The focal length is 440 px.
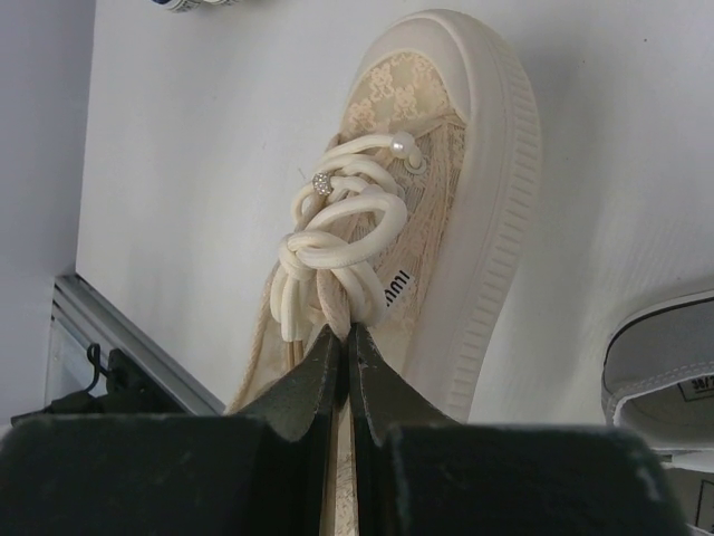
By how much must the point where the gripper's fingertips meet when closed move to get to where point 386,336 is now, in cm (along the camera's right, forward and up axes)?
(1.5, 1.7, -0.4)

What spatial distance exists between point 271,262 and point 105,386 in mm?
383

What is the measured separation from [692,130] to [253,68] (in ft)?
1.093

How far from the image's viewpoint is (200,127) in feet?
1.463

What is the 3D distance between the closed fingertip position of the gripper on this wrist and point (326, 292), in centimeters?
2.0

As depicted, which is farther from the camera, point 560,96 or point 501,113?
point 560,96

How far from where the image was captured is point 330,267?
5.18 inches

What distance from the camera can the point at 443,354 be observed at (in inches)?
6.72

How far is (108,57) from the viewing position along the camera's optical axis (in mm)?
541

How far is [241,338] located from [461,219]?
32.8 cm

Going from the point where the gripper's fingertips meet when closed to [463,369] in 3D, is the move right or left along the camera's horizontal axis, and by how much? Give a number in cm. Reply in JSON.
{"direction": "right", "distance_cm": 4.6}

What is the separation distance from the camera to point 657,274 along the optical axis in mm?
230

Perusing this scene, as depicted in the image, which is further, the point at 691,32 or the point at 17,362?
the point at 17,362

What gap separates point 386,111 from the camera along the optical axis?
0.591 feet

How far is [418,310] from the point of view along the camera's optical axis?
0.168 metres

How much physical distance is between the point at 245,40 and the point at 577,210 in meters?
0.320

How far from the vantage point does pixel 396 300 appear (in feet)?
0.544

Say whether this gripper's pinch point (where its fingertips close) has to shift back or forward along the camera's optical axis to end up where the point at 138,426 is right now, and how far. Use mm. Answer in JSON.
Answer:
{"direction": "back", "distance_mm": 115}

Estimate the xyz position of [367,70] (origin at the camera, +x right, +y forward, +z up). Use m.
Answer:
(0.005, 0.185, 0.085)

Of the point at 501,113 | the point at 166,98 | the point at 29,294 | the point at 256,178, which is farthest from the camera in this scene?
the point at 29,294

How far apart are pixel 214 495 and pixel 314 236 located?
0.109 m

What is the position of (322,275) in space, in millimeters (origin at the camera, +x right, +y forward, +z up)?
(-11, 137, -1)

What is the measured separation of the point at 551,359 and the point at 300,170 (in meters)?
0.241

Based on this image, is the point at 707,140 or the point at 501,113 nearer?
the point at 501,113

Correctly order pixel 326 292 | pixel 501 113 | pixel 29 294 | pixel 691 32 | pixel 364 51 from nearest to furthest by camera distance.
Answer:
pixel 326 292 < pixel 501 113 < pixel 691 32 < pixel 364 51 < pixel 29 294

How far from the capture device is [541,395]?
10.74 inches

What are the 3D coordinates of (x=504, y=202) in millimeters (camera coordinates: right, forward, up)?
(58, 171, 27)
